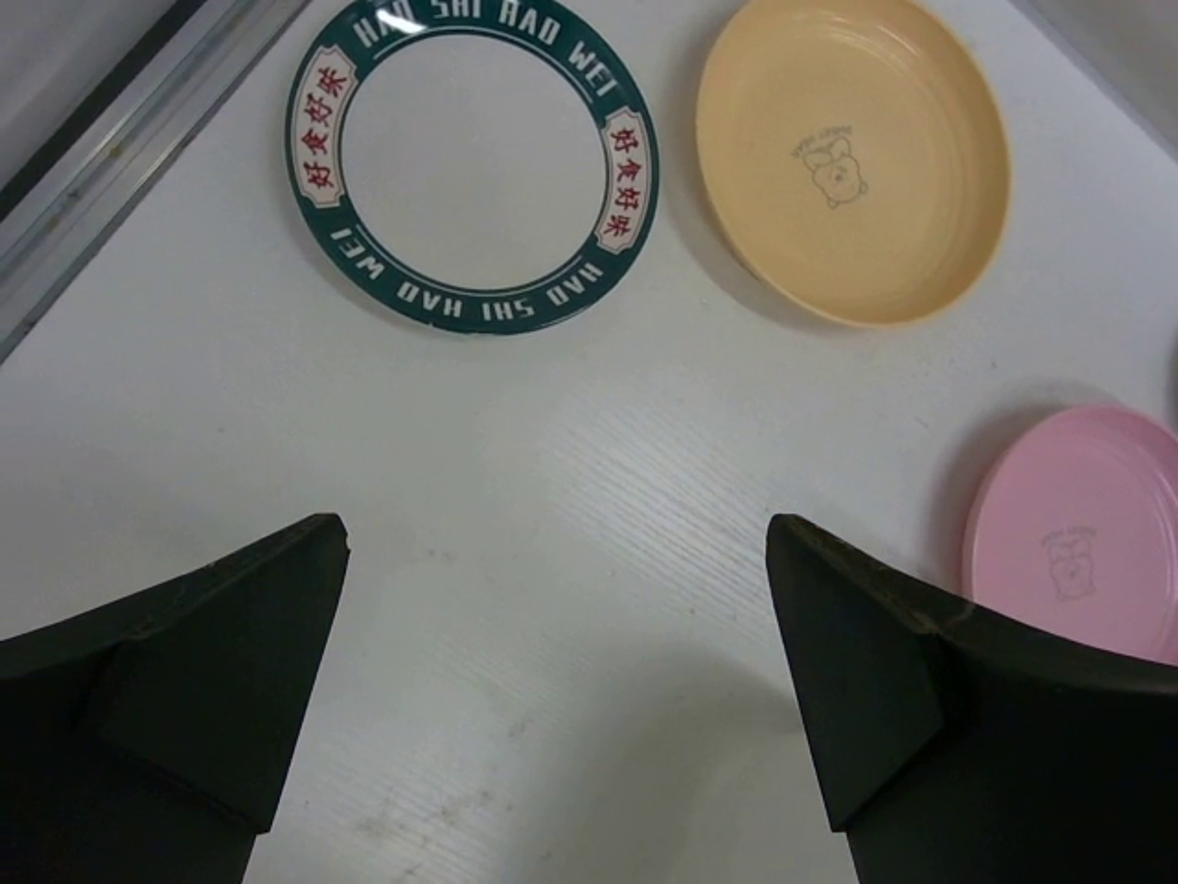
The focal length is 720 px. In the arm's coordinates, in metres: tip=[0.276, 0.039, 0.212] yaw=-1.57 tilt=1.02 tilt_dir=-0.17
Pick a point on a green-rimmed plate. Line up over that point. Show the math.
Green-rimmed plate: pixel (470, 166)
Where the gripper would land: (471, 529)
Gap right in the image ≈ -0.004 m
Gap up in the image ≈ 0.177 m
Image right, in the arm's axes = (cos(yaw), sin(yaw)) = (cos(-1.57), sin(-1.57)) = (0.001, -1.000)
Image up, in the arm's axes = (-sin(yaw), cos(yaw)) = (1.000, 0.001)
Move = gap right * image right + gap up * image up = -0.004 * (0.001, -1.000) + 0.177 * (1.000, 0.001) = (0.177, 0.004) m
New position = tip + move = (0.276, 0.039) + (0.177, 0.004) = (0.453, 0.043) m
Distance to move = sqrt(0.177^2 + 0.004^2) = 0.177 m
Lined up already (within 0.02 m)? 0.177 >= 0.02, so no
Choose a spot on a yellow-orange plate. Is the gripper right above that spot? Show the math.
Yellow-orange plate: pixel (851, 157)
Where the gripper would land: (471, 529)
Gap right in the image ≈ 0.213 m
Gap up in the image ≈ 0.212 m
Image right, in the arm's axes = (cos(yaw), sin(yaw)) = (cos(-1.57), sin(-1.57)) = (0.001, -1.000)
Image up, in the arm's axes = (-sin(yaw), cos(yaw)) = (1.000, 0.001)
Move = gap right * image right + gap up * image up = 0.213 * (0.001, -1.000) + 0.212 * (1.000, 0.001) = (0.212, -0.213) m
New position = tip + move = (0.276, 0.039) + (0.212, -0.213) = (0.488, -0.174) m
Distance to move = sqrt(0.212^2 + (-0.213)^2) = 0.301 m
Lined up (within 0.02 m)? 0.301 >= 0.02, so no
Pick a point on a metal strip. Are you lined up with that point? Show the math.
Metal strip: pixel (111, 146)
Where the gripper would land: (471, 529)
Gap right in the image ≈ -0.163 m
Gap up in the image ≈ 0.172 m
Image right, in the arm's axes = (cos(yaw), sin(yaw)) = (cos(-1.57), sin(-1.57)) = (0.001, -1.000)
Image up, in the arm's axes = (-sin(yaw), cos(yaw)) = (1.000, 0.001)
Move = gap right * image right + gap up * image up = -0.163 * (0.001, -1.000) + 0.172 * (1.000, 0.001) = (0.172, 0.163) m
New position = tip + move = (0.276, 0.039) + (0.172, 0.163) = (0.448, 0.202) m
Distance to move = sqrt(0.172^2 + 0.163^2) = 0.237 m
Lined up (within 0.02 m)? 0.237 >= 0.02, so no
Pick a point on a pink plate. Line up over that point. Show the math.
Pink plate: pixel (1088, 533)
Where the gripper would land: (471, 529)
Gap right in the image ≈ 0.376 m
Gap up in the image ≈ -0.005 m
Image right, in the arm's axes = (cos(yaw), sin(yaw)) = (cos(-1.57), sin(-1.57)) = (0.001, -1.000)
Image up, in the arm's axes = (-sin(yaw), cos(yaw)) = (1.000, 0.001)
Move = gap right * image right + gap up * image up = 0.376 * (0.001, -1.000) + (-0.005) * (1.000, 0.001) = (-0.005, -0.376) m
New position = tip + move = (0.276, 0.039) + (-0.005, -0.376) = (0.271, -0.337) m
Distance to move = sqrt((-0.005)^2 + (-0.376)^2) = 0.376 m
Lined up already (within 0.02 m)? 0.376 >= 0.02, so no
